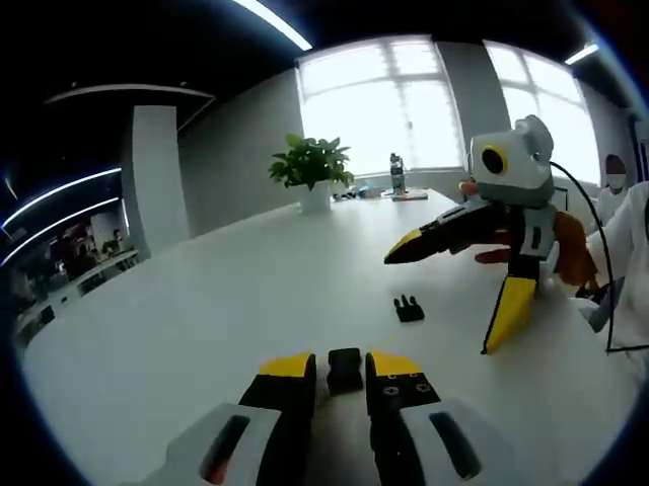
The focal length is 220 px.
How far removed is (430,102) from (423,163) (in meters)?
0.711

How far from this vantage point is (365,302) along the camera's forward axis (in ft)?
0.608

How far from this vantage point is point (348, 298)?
0.197m

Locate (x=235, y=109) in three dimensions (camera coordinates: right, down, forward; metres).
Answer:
(-1.271, -1.869, 2.113)

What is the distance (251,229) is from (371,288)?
2.065ft

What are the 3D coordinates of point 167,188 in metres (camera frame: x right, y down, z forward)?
(-1.961, -0.770, 1.896)

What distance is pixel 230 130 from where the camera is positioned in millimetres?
2213

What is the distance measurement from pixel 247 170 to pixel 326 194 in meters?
1.931

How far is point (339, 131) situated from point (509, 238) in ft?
7.660

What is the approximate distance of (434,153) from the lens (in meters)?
1.879

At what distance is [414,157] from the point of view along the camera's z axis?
1965 mm

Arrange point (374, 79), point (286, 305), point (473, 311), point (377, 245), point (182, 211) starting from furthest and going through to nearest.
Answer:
point (182, 211) > point (374, 79) > point (377, 245) > point (286, 305) > point (473, 311)

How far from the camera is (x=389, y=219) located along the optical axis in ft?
1.716

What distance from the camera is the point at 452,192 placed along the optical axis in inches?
75.88

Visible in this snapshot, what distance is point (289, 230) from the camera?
58.2 cm

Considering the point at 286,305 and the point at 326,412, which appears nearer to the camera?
the point at 326,412

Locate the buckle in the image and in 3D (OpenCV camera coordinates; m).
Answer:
[345, 368], at (0.006, 0.063, 0.107)

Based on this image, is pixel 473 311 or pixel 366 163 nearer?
pixel 473 311
